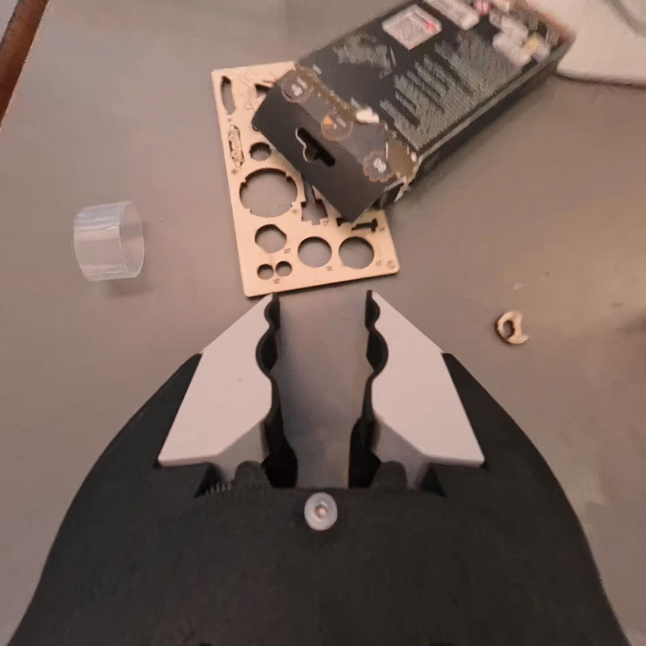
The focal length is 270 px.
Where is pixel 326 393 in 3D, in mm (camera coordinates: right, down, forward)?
(2, 37, 144)

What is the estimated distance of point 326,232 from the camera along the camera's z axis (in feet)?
0.53

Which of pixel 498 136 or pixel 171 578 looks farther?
pixel 498 136

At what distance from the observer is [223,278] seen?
15.5cm

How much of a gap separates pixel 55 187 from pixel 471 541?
249 mm

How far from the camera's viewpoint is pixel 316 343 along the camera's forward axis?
0.15 m

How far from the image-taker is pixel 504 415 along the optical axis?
7.1cm

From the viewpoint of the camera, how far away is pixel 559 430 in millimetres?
146

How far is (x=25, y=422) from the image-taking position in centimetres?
13.3

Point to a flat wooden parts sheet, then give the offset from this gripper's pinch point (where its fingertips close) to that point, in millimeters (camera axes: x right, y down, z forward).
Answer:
(314, 241), offset (-5, -34, 11)

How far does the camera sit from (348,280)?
0.520 ft

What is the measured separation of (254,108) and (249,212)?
0.08m

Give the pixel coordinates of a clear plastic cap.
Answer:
(108, 241)

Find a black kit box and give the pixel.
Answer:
(419, 105)

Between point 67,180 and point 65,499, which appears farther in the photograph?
point 67,180

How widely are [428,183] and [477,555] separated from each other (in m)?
0.19

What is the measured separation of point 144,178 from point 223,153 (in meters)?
0.05

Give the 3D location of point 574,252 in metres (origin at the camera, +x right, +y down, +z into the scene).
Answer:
(0.158, -0.045, 0.171)

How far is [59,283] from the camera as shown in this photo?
15.0cm

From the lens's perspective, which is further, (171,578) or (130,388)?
(130,388)
